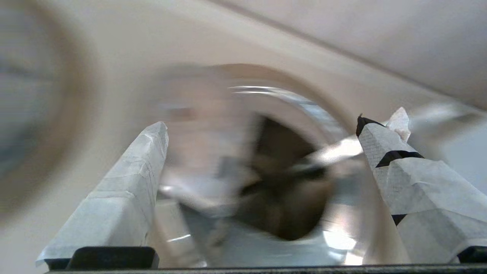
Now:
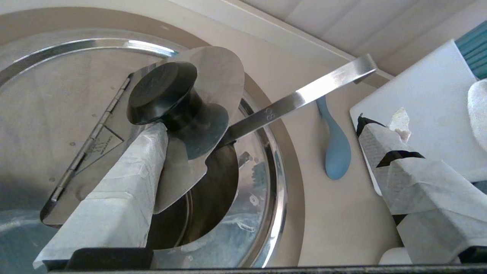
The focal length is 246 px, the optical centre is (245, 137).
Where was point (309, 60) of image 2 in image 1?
[399, 99]
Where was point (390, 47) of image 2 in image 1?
out of view
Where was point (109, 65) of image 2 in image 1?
[254, 105]
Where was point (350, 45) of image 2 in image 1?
[441, 85]
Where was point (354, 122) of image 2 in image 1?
[444, 158]
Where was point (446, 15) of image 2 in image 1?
out of view
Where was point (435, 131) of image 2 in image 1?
out of view
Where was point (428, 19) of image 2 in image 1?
out of view
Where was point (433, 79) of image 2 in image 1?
out of view
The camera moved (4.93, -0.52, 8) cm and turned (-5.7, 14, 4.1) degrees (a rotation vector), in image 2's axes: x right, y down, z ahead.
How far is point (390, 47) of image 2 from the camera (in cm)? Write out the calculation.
Same point in image 1: out of view, so can't triangulate
Depth ≈ 40.6 cm
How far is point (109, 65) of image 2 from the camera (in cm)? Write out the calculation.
Same point in image 1: (254, 105)
Lens distortion: small
Without the rotation = (254, 105) rotated by (5.7, -14, -4.1) degrees = (189, 80)
Disparity in x = 189 - 109 = 80 px
Pixels from centre = 189 - 245 = -56 px
Depth = (focal length × move right - pixels from centre × move ahead) / disparity = (246 × 4.93 - (-56) × 8) / 80 = (1212.78 - (-448)) / 80 = 1660.78 / 80 = 20.8 cm
